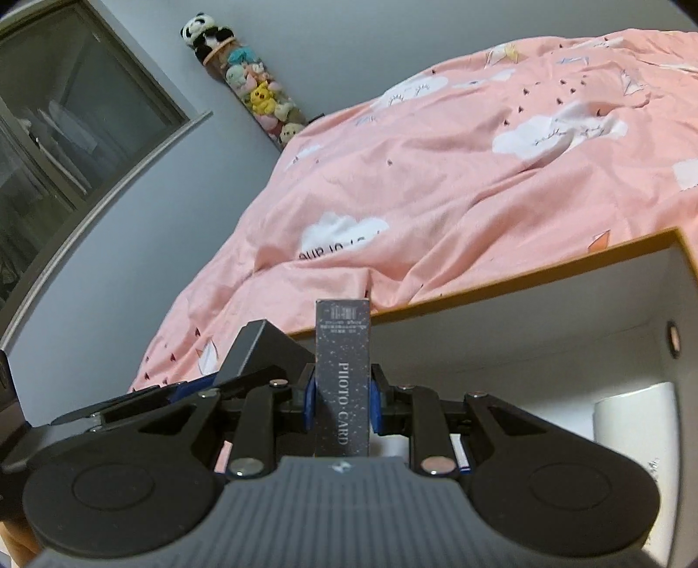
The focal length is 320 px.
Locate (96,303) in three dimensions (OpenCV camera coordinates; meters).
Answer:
(-1.011, 0.040, 1.055)

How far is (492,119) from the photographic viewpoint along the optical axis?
0.420m

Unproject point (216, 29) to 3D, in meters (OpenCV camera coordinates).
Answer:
(-0.804, -1.669, 1.429)

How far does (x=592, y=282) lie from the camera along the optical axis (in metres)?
0.135

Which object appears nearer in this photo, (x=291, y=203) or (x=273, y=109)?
(x=291, y=203)

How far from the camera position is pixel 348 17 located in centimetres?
135.4

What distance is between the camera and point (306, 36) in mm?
1499

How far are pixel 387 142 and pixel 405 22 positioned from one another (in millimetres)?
1553

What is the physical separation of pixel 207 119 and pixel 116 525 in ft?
6.767

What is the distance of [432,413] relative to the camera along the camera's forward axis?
0.081m

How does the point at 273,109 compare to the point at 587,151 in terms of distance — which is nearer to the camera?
the point at 587,151

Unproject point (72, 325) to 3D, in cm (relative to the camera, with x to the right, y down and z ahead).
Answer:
(-107.2, 12.5, 95.2)

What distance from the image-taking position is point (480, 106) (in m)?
0.458

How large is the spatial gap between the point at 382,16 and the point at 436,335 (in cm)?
192.4

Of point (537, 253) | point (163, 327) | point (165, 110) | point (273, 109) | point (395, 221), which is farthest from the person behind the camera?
point (273, 109)

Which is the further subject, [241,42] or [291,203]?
[241,42]

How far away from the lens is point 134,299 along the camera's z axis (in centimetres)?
120.4

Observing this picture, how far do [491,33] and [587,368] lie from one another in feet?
6.220

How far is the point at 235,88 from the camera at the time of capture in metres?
1.700

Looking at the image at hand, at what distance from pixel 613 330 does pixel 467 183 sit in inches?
10.40

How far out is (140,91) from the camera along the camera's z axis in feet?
4.483

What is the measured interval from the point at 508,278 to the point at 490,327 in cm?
5.3

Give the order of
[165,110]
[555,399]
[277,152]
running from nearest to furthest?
[555,399], [165,110], [277,152]
